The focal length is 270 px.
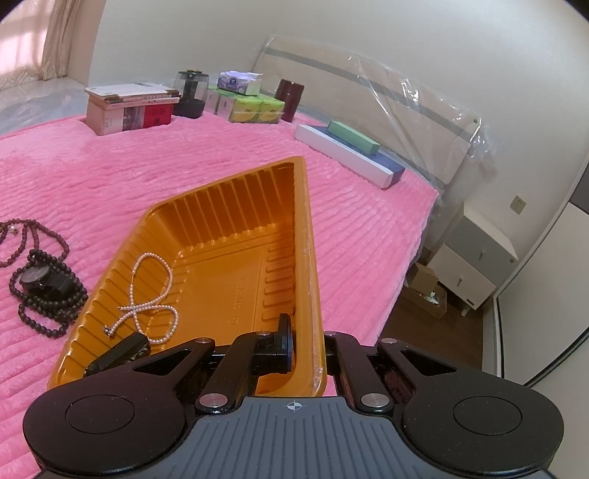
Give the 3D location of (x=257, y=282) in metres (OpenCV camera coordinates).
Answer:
(-0.031, 0.023, 0.237)

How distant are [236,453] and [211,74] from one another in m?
1.978

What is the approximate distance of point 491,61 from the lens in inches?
38.44

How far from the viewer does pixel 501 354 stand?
1012mm

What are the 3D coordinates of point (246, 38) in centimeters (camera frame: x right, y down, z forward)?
(-32.9, -151.7, 147.2)

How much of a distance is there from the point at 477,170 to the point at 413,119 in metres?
0.475

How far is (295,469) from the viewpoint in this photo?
0.122 ft

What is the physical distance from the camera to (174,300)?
264mm

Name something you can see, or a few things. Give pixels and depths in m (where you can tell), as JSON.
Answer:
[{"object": "orange tray", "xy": [236, 280], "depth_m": 0.258}, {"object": "pink blanket", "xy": [110, 177], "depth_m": 0.392}, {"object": "dark jar", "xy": [190, 94], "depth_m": 0.731}, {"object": "pearl necklace", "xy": [151, 295]}, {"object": "white cabinet", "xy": [475, 258], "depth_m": 1.214}, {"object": "box", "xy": [129, 111], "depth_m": 0.536}]

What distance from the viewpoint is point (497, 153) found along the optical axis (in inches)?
46.97

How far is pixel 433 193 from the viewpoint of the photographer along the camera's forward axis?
41.06 inches

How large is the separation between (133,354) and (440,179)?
162.2 cm

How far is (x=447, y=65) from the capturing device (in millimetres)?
1142

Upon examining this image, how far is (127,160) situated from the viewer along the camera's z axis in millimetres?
448

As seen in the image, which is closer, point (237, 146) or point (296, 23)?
point (237, 146)

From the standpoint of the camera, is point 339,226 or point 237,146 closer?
point 339,226

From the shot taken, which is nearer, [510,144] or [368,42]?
[510,144]

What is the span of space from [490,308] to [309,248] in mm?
1767
